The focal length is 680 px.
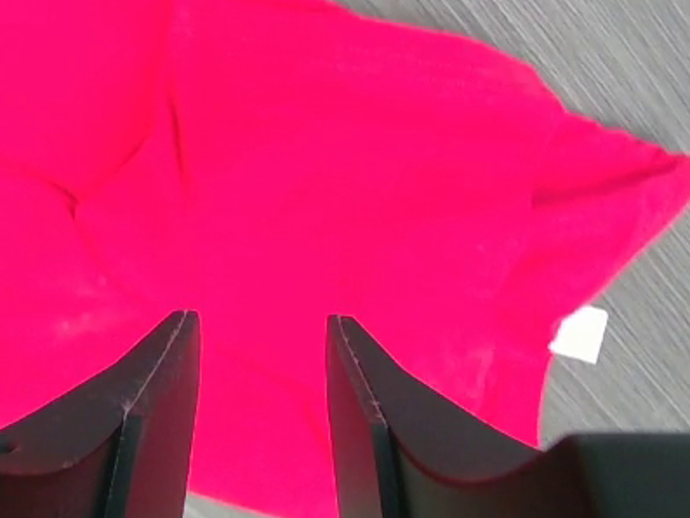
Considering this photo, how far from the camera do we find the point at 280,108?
0.27 meters

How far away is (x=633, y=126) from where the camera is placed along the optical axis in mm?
340

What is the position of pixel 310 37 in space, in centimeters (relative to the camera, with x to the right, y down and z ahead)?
(-1.4, -8.9, 27.0)

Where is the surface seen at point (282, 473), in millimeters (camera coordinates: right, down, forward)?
(-29, 98, 312)

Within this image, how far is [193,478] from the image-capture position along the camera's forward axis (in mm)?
298

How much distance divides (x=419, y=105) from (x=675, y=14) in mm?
142

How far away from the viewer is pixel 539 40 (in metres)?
0.31

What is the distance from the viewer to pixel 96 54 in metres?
0.25

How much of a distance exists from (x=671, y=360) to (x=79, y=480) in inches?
14.93

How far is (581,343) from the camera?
0.36 meters

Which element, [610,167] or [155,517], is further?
[610,167]

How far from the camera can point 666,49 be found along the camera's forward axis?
33.7cm

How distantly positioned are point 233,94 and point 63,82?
0.212 feet

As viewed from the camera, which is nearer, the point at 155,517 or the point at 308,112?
the point at 155,517

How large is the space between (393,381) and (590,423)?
30.4 cm

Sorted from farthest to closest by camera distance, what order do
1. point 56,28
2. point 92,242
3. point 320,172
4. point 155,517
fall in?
point 320,172 → point 92,242 → point 56,28 → point 155,517

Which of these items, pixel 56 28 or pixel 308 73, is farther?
pixel 308 73

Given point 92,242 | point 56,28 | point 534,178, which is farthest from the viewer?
point 534,178

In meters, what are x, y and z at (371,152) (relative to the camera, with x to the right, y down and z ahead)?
(0.010, -0.045, 0.288)

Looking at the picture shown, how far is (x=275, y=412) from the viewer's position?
30.4cm

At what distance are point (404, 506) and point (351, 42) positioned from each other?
0.24 meters

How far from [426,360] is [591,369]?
0.324 ft

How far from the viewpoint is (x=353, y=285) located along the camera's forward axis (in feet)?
0.99
